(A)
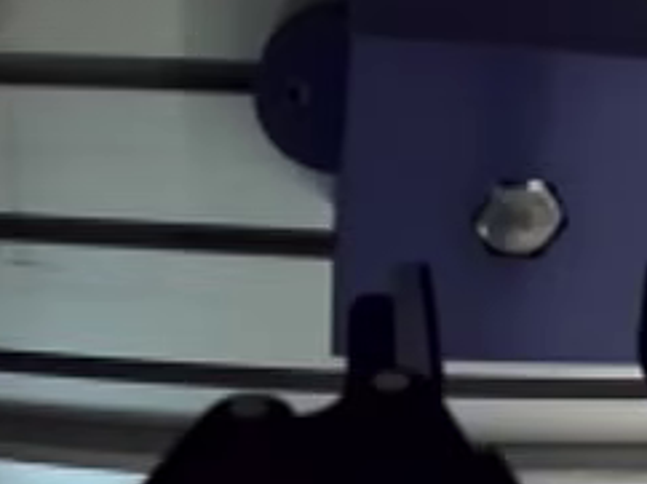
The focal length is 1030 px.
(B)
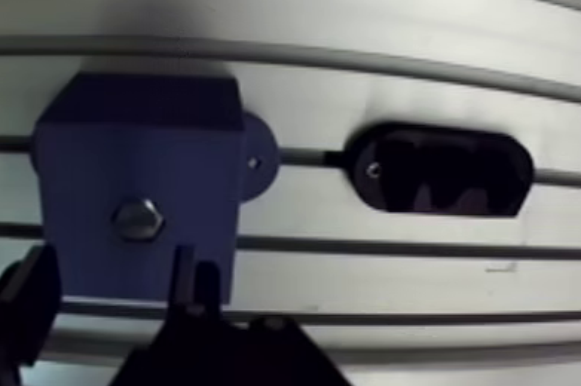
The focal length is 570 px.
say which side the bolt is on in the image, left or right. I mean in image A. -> right
